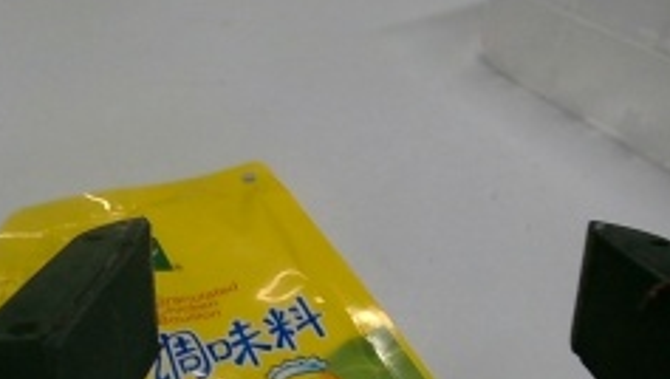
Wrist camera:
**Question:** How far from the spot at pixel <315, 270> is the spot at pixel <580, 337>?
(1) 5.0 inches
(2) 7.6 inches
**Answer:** (1) 5.0 inches

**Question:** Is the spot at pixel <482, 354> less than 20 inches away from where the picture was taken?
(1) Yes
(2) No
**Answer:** (1) Yes

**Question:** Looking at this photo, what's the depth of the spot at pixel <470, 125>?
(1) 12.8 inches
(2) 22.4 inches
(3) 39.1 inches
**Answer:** (1) 12.8 inches

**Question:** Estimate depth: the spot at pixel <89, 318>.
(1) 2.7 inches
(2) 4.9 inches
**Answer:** (1) 2.7 inches

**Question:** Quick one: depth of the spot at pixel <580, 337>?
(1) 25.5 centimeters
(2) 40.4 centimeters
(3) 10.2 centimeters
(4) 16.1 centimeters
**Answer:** (3) 10.2 centimeters

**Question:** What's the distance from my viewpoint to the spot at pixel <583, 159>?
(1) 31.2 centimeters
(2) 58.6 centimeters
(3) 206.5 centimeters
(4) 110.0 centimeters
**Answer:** (1) 31.2 centimeters

